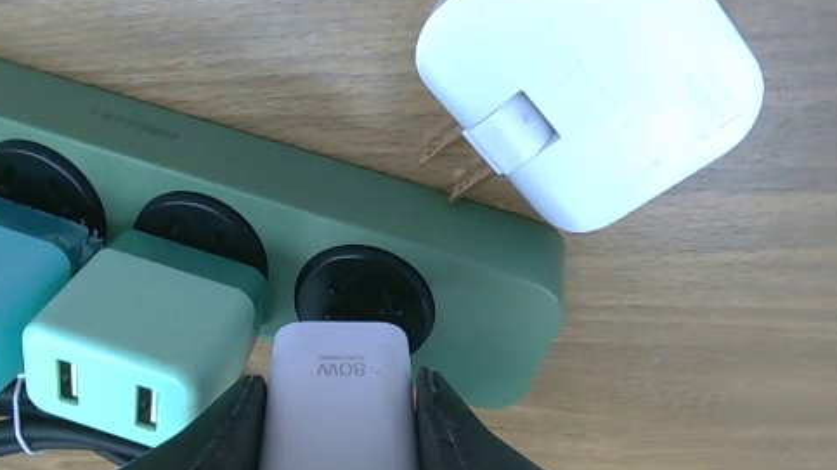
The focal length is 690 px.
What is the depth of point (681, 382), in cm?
20.6
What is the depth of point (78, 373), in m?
0.143
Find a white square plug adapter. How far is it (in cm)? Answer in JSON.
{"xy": [584, 59], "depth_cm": 14.2}
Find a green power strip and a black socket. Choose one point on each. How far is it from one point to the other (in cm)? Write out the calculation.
Green power strip: pixel (493, 264), depth ≈ 16.5 cm
Black socket: pixel (350, 281), depth ≈ 17.2 cm
Difference across the image ≈ 3.5 cm
Depth difference = 17.2 − 16.5 = 0.7 cm
Straight-line distance = √(difference across the image² + depth difference²) = √(3.5² + 0.7²) = 3.6 cm
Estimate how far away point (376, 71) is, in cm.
17.0
